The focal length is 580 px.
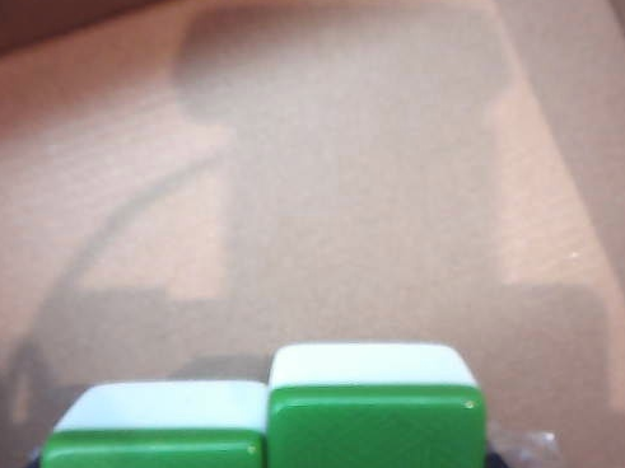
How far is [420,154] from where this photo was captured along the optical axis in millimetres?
145

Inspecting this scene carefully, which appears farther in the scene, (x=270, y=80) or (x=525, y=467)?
(x=270, y=80)

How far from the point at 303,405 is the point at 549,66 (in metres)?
0.114

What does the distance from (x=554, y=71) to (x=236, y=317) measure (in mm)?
103

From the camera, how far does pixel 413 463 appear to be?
0.269 ft

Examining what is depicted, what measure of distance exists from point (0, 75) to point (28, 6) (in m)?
0.021

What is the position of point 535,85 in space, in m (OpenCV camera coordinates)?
(0.058, -0.038, 0.148)

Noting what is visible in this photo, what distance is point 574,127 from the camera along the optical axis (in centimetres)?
14.7

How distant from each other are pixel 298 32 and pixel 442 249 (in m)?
0.066

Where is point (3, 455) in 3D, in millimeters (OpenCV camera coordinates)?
(-71, 51, 136)

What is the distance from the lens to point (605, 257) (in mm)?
144

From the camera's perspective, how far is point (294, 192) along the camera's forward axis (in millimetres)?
143

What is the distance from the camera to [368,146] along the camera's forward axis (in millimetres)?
145

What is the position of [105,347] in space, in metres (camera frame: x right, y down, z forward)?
(-0.049, 0.027, 0.139)

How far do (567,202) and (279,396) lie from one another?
9.8 centimetres

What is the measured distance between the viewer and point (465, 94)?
0.147 meters

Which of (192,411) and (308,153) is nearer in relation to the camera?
(192,411)

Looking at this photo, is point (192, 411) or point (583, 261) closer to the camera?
point (192, 411)

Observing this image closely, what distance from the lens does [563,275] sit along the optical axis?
14.3 cm

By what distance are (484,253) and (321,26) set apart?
71mm

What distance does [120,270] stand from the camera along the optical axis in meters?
0.141
